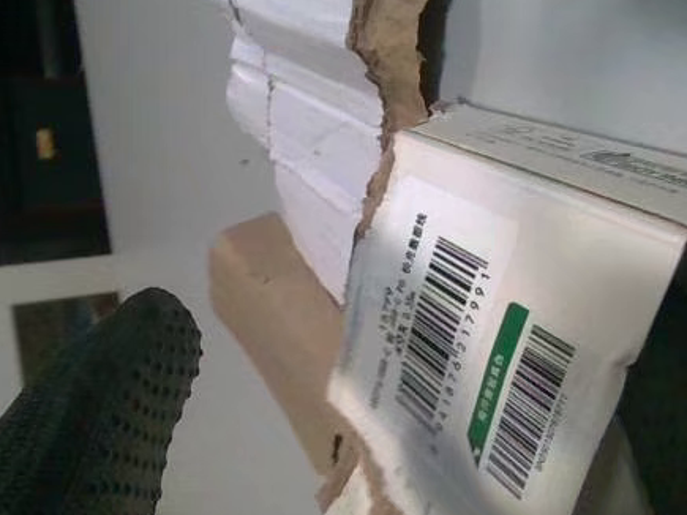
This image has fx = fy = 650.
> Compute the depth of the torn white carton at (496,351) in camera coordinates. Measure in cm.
~9.4 cm
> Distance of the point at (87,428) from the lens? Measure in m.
~0.069 m
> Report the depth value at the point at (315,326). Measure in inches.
~7.2 in
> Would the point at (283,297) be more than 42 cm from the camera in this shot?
No
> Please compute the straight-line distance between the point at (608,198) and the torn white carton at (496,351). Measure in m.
~0.029 m
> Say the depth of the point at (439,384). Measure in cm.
~10.9 cm
